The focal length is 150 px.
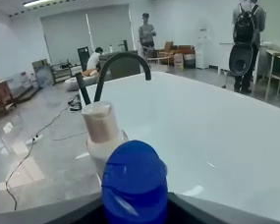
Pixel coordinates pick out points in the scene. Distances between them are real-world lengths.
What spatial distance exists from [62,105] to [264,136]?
10.028ft

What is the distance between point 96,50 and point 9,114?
3.091 metres

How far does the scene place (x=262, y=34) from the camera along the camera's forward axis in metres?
2.481

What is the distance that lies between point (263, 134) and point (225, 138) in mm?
225

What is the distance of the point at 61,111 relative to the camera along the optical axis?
2.443 meters

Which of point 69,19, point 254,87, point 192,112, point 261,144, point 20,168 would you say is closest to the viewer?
point 261,144

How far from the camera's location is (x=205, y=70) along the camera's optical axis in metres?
3.943

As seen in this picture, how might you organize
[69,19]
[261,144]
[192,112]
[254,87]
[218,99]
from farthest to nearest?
[69,19] → [254,87] → [192,112] → [218,99] → [261,144]

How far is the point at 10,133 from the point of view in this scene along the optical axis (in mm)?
1964

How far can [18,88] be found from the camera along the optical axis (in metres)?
4.510

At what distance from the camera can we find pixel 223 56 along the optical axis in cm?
304.0

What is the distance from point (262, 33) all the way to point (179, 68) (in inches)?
92.25

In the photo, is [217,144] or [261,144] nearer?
[261,144]

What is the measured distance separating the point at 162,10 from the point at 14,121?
5.980 m

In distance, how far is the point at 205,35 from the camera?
3.761 m

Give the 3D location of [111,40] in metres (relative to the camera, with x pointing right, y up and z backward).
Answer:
(-1.102, 2.758, -5.437)

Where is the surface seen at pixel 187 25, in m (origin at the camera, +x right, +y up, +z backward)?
(1.536, 2.806, -4.348)

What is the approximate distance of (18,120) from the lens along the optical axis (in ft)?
7.990

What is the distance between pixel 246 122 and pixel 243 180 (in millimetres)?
310

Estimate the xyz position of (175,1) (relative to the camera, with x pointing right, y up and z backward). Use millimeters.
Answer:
(1180, 3809, -4405)

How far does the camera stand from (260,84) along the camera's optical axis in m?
2.471

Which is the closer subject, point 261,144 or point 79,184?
point 261,144
